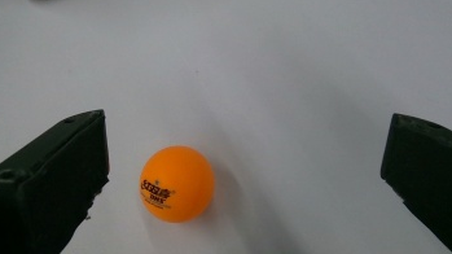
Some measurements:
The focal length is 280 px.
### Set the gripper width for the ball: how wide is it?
3.8 centimetres

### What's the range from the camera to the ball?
13.6 centimetres

